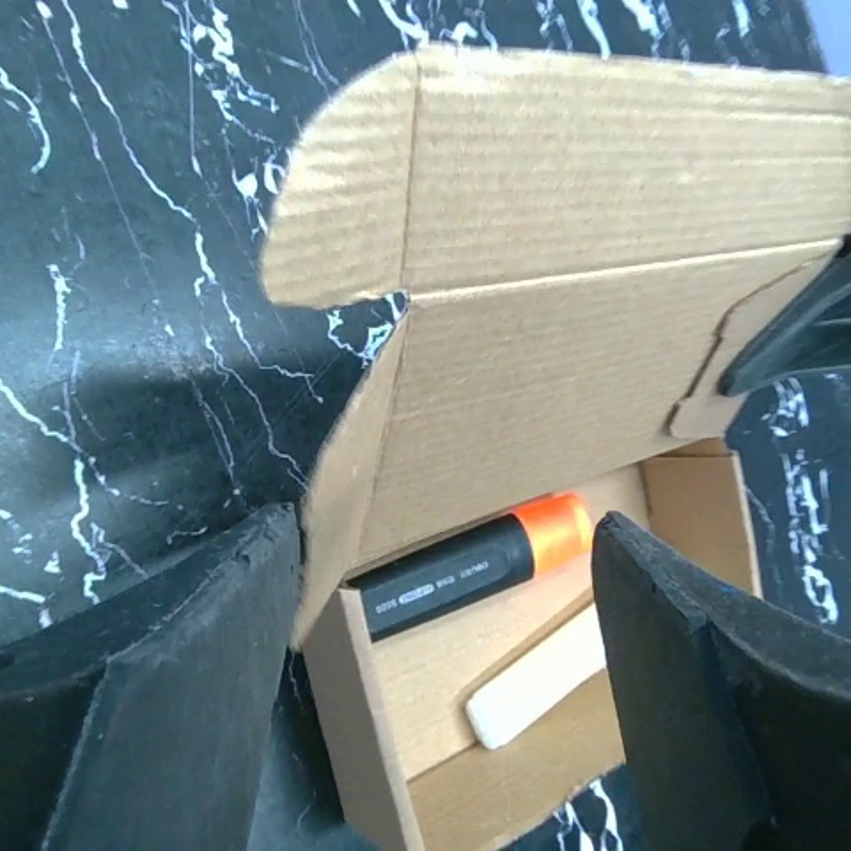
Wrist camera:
Centering the tool tip on the box near 601,204 calls for a sideways translation of 3.8 cm right.
The approach-axis offset between the TCP and the box near 601,204 is 7.7 cm.
The gripper's remaining advance to be level with the marker near 527,541 is 7.8 cm.
